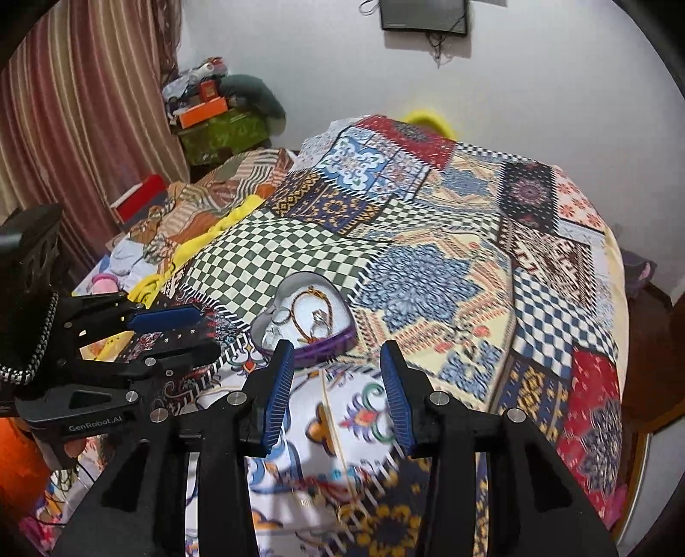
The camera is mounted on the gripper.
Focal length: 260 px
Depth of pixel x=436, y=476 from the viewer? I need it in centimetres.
4.7 cm.
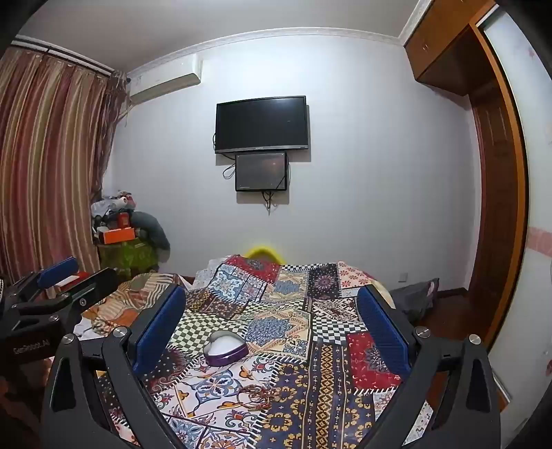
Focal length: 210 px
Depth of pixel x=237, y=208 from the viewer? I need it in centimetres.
170.3 cm.
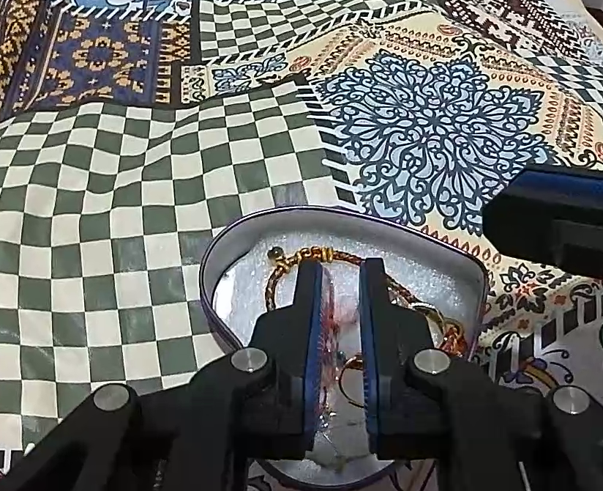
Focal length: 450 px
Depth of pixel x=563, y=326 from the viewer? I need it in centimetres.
15.1 cm.
